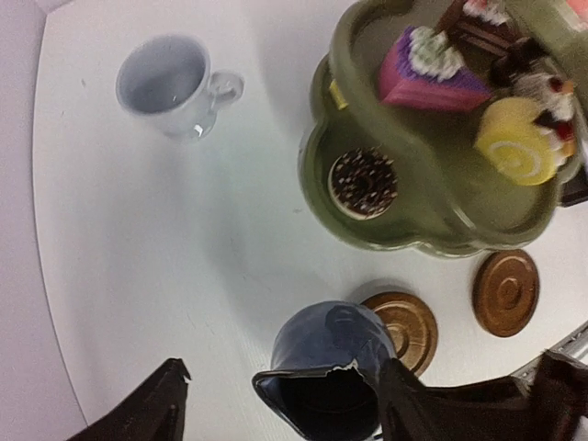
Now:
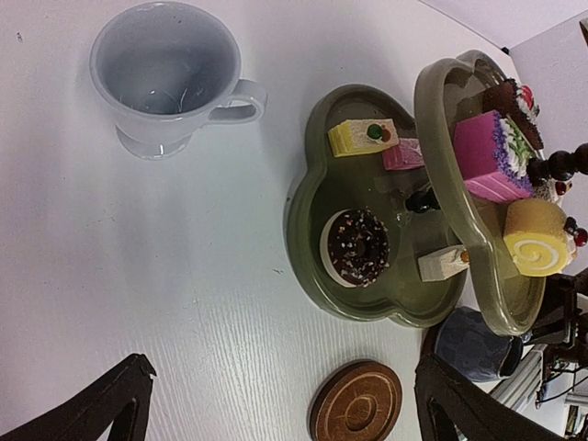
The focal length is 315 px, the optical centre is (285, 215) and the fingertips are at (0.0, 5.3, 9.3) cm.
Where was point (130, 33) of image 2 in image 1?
[137, 69]
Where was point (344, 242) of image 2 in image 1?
[343, 178]
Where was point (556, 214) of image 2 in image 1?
[523, 108]
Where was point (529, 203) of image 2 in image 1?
[497, 104]
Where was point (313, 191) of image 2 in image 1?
[317, 141]
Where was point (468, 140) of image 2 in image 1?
[389, 60]
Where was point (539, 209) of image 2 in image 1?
[505, 107]
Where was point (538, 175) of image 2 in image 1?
[503, 73]
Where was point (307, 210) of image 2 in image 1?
[312, 158]
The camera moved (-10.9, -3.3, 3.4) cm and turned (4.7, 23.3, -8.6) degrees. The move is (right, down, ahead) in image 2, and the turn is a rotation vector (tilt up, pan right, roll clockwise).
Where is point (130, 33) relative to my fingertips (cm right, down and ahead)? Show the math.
In image 1: (137, 69)
Lens distortion: noticeable, but triangulation still works here
Without the rotation = (137, 69) rotated by (-4.7, -23.3, 8.6) degrees = (-23, 21)
Shift in x = -23 - 130 = -153 px
Pixels from centre = -23 - 285 = -308 px
Depth = (focal length · move right - pixels from centre · move ahead) / shift = (315 · (-10.9) - (-308) · 3.4) / (-153) = (-3433.5 - (-1047.2)) / (-153) = -2386.3 / (-153) = 15.6 cm
Right of the camera ≈ -9.6 cm
Down from the camera ≈ -11.3 cm
From the fingertips = (right, down, depth) - fingertips = (-9.6, -11.3, 15.6) - (0.0, 5.3, 9.3) = (-9.6, -16.6, 6.3) cm
Between the fingers? no
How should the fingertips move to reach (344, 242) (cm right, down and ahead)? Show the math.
In image 1: (343, 178)
Lens distortion: small
Without the rotation = (343, 178) rotated by (-4.7, -23.3, 8.6) degrees = (216, 203)
Shift in x = 216 - 344 = -128 px
Pixels from centre = 216 - 285 = -69 px
Depth = (focal length · move right - pixels from centre · move ahead) / shift = (315 · (-10.9) - (-69) · 3.4) / (-128) = (-3433.5 - (-234.6)) / (-128) = -3198.9 / (-128) = 25.0 cm
Right of the camera = (x - centre x) · depth / focal length = (344 - 285) · 25.0 / 315 = 4.7 cm
Down from the camera = (y - centre y) · depth / focal length = (242 - 215) · 25.0 / 315 = 2.1 cm
From the fingertips = (right, down, depth) - fingertips = (4.7, 2.1, 25.0) - (0.0, 5.3, 9.3) = (4.7, -3.2, 15.7) cm
Between the fingers? no
